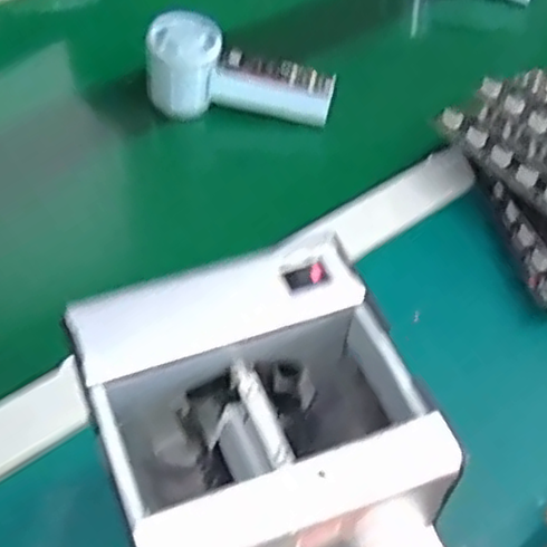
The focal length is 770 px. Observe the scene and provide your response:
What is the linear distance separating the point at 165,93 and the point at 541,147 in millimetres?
293

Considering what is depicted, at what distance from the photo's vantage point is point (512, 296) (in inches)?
21.13

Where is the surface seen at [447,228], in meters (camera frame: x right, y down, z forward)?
(0.127, -0.032, 0.562)

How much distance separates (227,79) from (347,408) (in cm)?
33.6

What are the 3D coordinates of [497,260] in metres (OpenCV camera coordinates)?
(0.161, -0.008, 0.550)

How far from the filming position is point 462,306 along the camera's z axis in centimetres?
54.4

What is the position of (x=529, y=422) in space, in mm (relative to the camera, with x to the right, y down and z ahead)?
(174, 102, 514)

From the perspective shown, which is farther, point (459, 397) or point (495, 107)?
point (495, 107)

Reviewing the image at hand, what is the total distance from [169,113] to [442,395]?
1.038ft

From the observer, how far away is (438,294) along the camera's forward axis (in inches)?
21.74

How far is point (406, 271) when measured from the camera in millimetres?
561

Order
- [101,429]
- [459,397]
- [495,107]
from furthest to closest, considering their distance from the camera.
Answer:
[495,107] → [459,397] → [101,429]

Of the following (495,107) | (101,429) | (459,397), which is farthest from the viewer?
(495,107)

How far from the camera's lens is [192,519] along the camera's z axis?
0.265 meters

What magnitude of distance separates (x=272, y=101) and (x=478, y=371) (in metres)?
0.270

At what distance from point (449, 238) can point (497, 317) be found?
0.068m

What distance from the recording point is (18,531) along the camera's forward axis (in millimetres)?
416

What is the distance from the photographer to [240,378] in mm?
319

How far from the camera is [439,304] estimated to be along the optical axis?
550 mm

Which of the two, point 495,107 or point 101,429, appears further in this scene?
point 495,107

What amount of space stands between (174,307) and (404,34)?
63.8cm

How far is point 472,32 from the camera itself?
2.770 feet
